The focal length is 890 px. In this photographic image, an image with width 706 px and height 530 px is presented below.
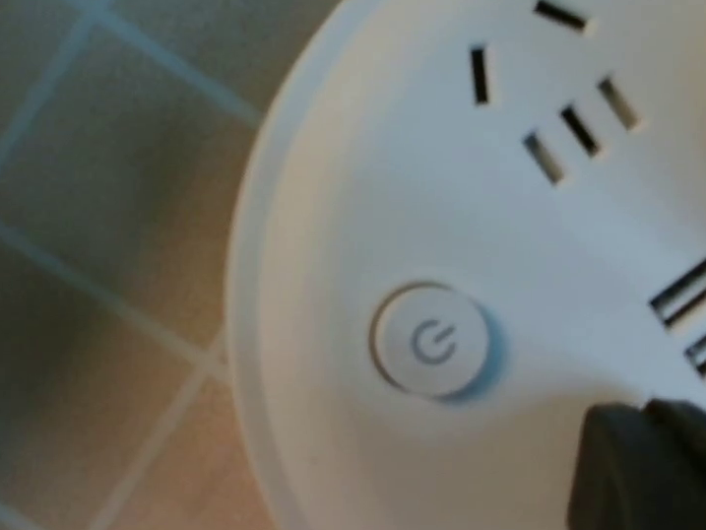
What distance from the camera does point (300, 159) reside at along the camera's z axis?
0.119 m

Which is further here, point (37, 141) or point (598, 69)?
point (37, 141)

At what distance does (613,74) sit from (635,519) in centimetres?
6.0

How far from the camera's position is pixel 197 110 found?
0.471 feet

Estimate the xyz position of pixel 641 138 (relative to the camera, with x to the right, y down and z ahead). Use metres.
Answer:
(0.039, -0.017, 0.122)

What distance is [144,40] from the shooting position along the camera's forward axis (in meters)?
0.142

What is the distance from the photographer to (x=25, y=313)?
14.2 centimetres

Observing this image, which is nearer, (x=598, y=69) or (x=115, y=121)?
(x=598, y=69)

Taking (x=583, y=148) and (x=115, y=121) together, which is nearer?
(x=583, y=148)

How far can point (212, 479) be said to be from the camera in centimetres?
14.8

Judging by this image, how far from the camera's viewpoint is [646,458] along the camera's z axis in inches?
3.92

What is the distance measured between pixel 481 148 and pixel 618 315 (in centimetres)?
2.9

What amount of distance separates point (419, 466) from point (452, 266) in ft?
0.089

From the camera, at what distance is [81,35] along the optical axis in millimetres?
141

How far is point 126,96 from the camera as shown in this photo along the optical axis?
142mm

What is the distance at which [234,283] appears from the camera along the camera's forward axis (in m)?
0.122

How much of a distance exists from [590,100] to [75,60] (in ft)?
0.260

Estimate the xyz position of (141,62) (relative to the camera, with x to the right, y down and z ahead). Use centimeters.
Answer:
(-3.4, -3.3, 14.2)

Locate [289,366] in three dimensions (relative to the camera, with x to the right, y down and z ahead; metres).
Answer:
(-0.008, 0.014, 0.120)

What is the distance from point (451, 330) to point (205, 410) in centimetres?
5.0

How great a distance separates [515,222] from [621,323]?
0.066ft
